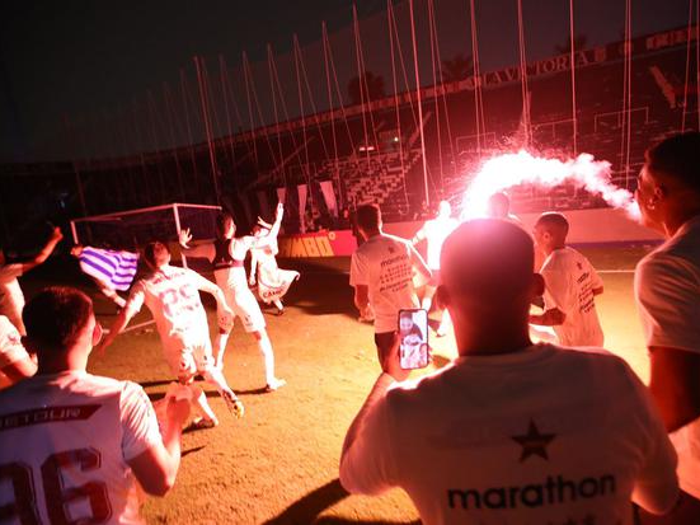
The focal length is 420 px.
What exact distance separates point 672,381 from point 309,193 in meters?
27.3

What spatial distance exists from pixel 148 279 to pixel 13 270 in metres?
3.72

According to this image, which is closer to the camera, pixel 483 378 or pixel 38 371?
pixel 483 378

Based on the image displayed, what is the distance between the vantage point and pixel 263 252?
11.2 meters

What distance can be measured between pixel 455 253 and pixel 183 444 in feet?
16.6

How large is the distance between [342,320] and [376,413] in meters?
8.49

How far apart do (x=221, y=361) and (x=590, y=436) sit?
696 cm

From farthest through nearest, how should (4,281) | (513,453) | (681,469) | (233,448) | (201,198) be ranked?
(201,198) > (4,281) > (233,448) > (681,469) > (513,453)

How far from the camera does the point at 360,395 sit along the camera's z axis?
596cm

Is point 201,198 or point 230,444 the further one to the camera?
point 201,198

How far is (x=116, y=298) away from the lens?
11657 mm

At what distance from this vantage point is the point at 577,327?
12.4 feet

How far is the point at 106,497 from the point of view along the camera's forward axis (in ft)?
6.45

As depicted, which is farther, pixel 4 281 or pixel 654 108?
pixel 654 108

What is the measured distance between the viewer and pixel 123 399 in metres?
2.04

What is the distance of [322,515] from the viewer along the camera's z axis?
3730 mm

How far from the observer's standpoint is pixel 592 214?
49.0 feet

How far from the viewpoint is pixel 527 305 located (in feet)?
4.51

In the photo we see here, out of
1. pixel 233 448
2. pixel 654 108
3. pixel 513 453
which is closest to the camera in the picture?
pixel 513 453

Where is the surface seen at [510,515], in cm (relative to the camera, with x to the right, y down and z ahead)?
(45, 71, 116)

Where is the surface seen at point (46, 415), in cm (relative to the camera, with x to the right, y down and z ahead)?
(-132, 66, 189)

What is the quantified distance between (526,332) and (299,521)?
129 inches

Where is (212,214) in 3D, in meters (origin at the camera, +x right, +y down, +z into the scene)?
(-6.31, -2.23, 19.69)
